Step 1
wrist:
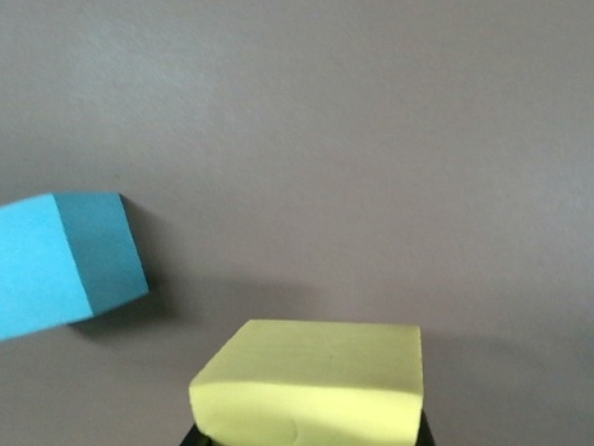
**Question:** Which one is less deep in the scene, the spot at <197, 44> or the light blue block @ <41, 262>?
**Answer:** light blue block @ <41, 262>

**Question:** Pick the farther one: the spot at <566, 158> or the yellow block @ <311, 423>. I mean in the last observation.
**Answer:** spot at <566, 158>

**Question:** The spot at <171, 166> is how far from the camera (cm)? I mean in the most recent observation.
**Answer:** 28.8

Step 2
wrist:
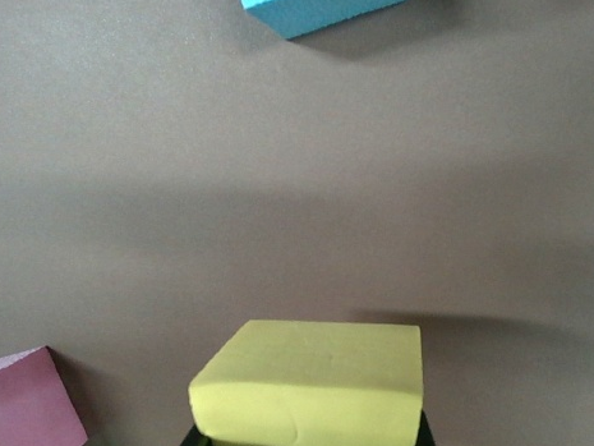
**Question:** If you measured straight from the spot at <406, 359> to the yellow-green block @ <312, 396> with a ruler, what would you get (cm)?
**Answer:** 3.5

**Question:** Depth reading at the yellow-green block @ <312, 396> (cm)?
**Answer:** 12.6

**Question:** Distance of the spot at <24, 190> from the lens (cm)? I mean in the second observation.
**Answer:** 28.3

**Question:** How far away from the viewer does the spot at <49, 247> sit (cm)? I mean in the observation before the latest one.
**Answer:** 23.6

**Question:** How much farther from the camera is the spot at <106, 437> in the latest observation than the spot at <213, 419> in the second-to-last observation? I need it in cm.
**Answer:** 16.6

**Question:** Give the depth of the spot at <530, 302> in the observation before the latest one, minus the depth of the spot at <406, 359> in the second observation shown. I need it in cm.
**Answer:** 11.5

